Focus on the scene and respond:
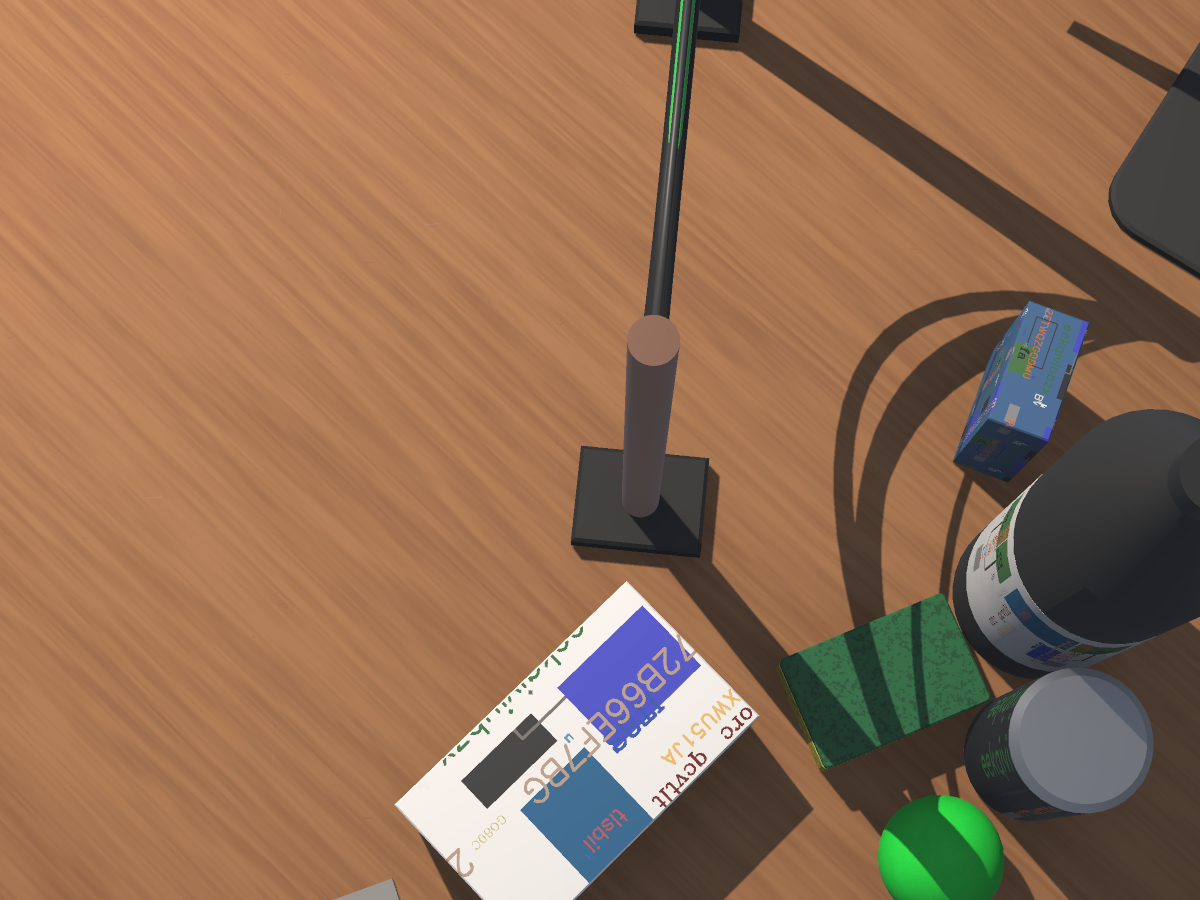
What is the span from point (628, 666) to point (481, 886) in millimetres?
126

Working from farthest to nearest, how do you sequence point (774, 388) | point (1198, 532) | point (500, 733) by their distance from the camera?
point (774, 388) → point (500, 733) → point (1198, 532)

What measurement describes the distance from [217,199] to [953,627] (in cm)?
46.0

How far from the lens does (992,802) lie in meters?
0.965

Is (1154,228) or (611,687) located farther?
(1154,228)

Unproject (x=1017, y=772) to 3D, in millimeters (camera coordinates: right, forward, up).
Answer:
(190, 872, -147)

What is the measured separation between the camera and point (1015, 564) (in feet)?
2.807

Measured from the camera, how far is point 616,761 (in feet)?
3.044

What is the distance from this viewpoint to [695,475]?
1007 mm

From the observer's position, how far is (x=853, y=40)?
1077 millimetres

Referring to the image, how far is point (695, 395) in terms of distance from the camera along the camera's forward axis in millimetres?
1032

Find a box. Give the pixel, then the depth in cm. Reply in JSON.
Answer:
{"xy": [1021, 392], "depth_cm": 93.0}

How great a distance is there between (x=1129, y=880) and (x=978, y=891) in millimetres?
102

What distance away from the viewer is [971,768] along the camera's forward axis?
3.177ft

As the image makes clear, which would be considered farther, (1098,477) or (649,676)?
(649,676)

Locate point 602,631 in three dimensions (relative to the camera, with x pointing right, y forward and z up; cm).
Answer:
(0.1, 94.2, -8.9)

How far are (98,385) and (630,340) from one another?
43.1 centimetres

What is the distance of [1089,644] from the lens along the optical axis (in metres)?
0.857
